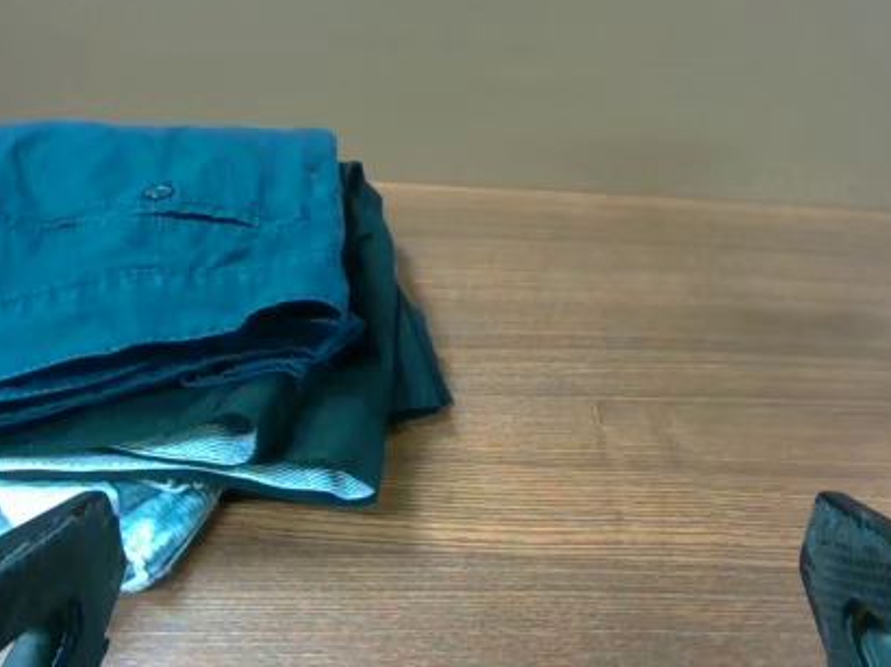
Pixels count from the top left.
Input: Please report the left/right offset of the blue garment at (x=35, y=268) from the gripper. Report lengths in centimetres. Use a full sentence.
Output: The left-right offset of the blue garment at (x=35, y=268) with respect to the end effector is 18.3 centimeters left.
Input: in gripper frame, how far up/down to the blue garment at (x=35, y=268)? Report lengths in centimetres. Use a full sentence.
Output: The up/down move of the end effector in its own frame that lines it up with the blue garment at (x=35, y=268) is 5.5 centimeters down.
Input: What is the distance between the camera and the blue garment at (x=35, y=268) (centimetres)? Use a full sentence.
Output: The blue garment at (x=35, y=268) has a depth from the camera of 29.7 centimeters.
